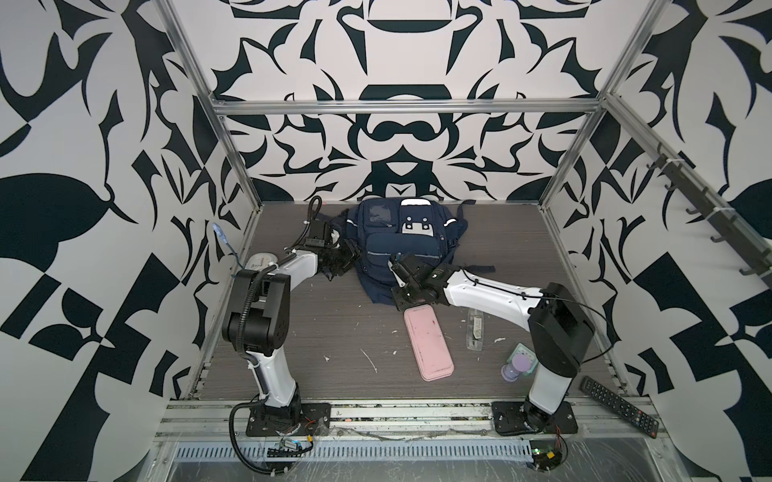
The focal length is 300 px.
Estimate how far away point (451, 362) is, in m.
0.821
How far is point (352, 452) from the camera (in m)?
0.715
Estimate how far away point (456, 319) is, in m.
0.922
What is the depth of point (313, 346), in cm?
88.2
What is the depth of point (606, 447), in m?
0.722
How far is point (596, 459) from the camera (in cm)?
70.8
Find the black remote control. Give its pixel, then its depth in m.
(607, 397), 0.777 m
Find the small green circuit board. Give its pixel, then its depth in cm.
(550, 459), 71.7 cm
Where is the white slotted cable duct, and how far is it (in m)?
(480, 448), 0.723 m
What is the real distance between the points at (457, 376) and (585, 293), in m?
0.573
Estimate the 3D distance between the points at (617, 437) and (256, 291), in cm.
90.0
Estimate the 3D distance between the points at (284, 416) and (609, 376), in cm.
84.7
